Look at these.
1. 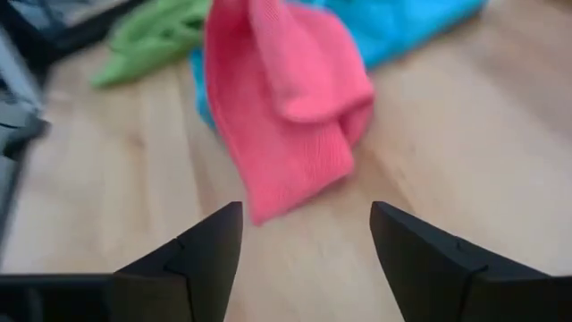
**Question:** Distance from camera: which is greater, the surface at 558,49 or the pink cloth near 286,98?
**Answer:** surface at 558,49

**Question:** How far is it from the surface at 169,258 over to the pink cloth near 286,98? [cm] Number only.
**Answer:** 15.9

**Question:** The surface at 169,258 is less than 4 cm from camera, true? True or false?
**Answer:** False.

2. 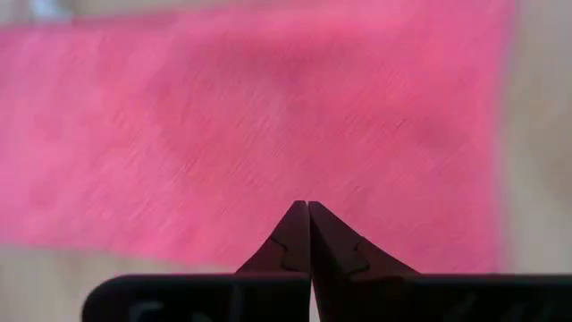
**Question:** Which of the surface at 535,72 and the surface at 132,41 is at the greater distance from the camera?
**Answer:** surface at 132,41

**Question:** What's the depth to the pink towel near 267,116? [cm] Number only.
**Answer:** 16.1

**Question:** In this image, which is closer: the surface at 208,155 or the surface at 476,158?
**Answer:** surface at 476,158

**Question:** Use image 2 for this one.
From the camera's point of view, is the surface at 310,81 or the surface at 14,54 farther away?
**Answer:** surface at 14,54

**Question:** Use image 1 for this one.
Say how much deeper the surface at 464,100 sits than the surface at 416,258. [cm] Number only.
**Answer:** 15.6

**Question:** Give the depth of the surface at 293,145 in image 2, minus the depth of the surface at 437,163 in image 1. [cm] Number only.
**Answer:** -5.1

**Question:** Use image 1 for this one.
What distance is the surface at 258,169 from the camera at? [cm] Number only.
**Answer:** 22.7

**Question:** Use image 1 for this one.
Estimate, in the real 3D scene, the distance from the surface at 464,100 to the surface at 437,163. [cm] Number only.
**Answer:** 6.6

